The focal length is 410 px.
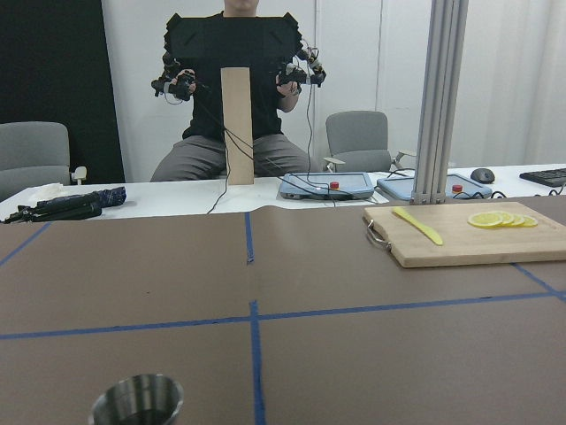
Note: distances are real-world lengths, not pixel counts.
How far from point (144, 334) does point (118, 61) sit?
234.7 cm

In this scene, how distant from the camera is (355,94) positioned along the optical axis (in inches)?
106.79

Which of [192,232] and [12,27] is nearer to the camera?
[192,232]

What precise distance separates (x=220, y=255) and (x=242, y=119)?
2.715ft

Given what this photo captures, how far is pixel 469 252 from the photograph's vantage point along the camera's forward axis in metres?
0.629

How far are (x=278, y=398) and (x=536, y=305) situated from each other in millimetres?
356

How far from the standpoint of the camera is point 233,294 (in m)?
0.560

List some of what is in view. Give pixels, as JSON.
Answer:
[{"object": "seated operator", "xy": [205, 115]}]

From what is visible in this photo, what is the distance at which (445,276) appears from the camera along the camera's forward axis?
59.6 cm

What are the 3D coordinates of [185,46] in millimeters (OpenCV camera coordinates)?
(-312, -534, 1305)

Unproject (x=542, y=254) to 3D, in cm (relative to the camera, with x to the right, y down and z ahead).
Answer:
(39.9, 6.1, 63.1)

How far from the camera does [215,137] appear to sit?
1.747 meters

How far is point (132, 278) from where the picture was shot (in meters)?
0.610

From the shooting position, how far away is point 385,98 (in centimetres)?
274.7

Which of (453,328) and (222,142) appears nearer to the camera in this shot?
(453,328)

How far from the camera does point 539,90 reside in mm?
2501

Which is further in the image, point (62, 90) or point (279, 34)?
point (62, 90)

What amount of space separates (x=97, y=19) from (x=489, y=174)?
7.109ft
